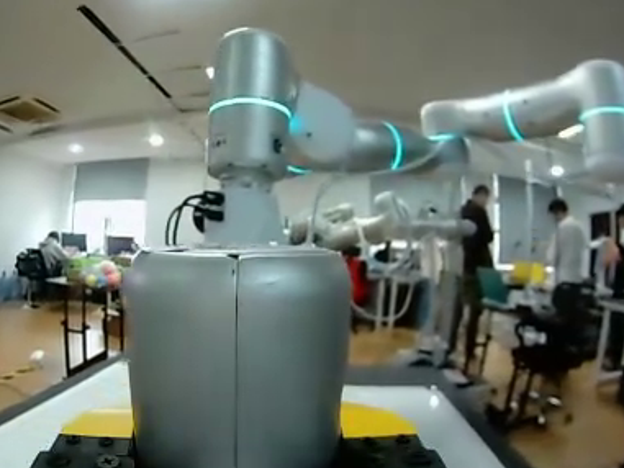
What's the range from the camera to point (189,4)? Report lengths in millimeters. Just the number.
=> 1888
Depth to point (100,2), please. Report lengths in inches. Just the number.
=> 64
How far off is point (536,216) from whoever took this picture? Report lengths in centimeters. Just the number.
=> 421
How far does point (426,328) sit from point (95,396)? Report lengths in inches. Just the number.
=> 83
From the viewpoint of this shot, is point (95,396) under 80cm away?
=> yes
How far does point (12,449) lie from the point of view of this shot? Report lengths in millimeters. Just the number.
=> 206
